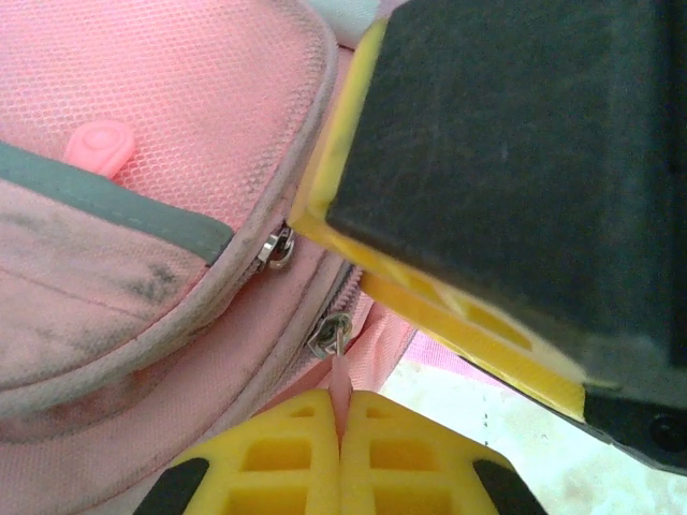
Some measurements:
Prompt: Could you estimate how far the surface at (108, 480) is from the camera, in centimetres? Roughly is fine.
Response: 14 centimetres.

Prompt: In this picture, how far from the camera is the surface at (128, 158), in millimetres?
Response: 152 millimetres.

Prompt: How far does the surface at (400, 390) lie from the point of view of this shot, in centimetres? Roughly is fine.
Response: 22 centimetres.

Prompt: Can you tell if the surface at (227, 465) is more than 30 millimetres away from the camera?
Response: Yep.

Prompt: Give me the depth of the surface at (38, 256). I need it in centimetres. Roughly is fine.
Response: 14 centimetres.

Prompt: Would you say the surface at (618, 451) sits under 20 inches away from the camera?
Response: Yep.

